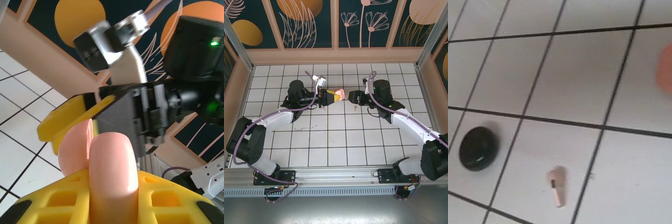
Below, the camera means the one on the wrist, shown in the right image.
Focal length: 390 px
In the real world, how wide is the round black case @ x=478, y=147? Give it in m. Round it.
roughly 0.05 m
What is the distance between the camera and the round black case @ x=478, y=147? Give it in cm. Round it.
roughly 41 cm
